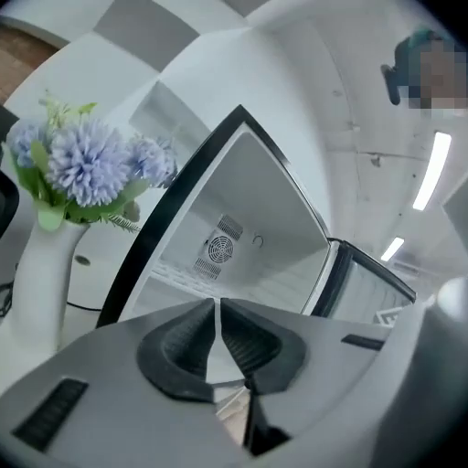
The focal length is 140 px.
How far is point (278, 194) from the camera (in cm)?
24.7
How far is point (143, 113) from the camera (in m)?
0.462
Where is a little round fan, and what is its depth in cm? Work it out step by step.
Location: (218, 249)
Opposite edges: (210, 259), (230, 239)
Apparent size = √((230 − 210)² + (259 − 239)²) = 28 px
Actual size ≈ 8.3 cm
Distance = focal length × actual size / apparent size = 140 × 8.3 / 28 = 41.5 cm
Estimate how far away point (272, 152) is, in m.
0.183
